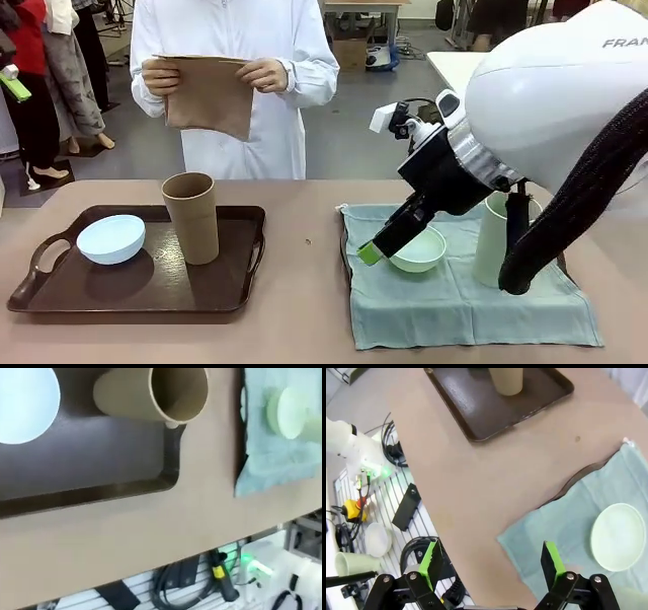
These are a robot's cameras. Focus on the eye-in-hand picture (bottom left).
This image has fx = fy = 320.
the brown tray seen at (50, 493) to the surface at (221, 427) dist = 15.6in
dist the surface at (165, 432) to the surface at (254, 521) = 14.7in
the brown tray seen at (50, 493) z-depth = 18.0in
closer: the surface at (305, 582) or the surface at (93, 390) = the surface at (93, 390)
